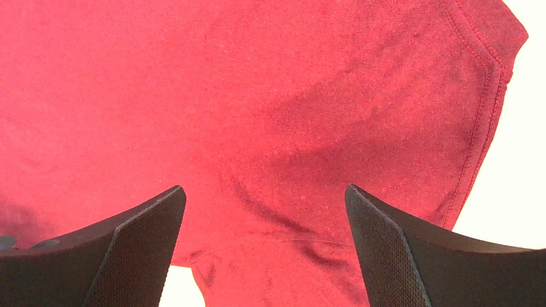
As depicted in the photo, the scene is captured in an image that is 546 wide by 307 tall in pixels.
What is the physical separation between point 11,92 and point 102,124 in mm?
124

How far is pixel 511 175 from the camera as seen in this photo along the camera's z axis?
184mm

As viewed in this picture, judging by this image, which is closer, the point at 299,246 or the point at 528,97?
the point at 528,97

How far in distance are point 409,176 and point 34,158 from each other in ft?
1.291

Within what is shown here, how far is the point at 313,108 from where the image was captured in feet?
0.692

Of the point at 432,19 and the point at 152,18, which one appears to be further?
the point at 152,18

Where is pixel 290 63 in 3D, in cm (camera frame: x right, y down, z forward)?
(1.2, -6.8, 20.7)

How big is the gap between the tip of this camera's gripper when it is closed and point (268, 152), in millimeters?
85

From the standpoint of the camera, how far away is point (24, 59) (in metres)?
0.282

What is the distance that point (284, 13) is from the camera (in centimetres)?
19.9

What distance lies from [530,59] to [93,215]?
1.346 ft

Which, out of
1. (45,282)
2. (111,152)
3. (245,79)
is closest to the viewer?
(45,282)

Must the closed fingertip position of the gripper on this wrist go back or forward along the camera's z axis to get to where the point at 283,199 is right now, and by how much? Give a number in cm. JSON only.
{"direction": "forward", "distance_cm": 9.0}

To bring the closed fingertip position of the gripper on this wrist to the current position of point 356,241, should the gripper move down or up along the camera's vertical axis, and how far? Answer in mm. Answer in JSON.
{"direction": "down", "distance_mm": 21}

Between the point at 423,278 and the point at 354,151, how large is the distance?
0.477ft

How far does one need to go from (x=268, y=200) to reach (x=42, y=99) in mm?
263

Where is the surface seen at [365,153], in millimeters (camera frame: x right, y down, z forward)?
(69, -1, 209)

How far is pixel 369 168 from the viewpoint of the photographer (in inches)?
8.31

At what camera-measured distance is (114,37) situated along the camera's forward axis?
0.804 feet

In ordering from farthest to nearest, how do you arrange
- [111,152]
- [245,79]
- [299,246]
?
[111,152], [299,246], [245,79]

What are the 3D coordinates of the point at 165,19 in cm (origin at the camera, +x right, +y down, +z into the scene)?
(-8.9, -11.1, 22.7)

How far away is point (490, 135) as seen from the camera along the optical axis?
0.181 meters

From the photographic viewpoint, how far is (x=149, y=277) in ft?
0.353

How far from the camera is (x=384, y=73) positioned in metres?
0.190

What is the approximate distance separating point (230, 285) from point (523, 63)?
0.965 ft

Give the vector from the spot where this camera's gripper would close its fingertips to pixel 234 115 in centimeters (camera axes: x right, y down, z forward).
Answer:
(-2.7, -5.3, 8.2)

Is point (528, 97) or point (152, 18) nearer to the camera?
point (528, 97)
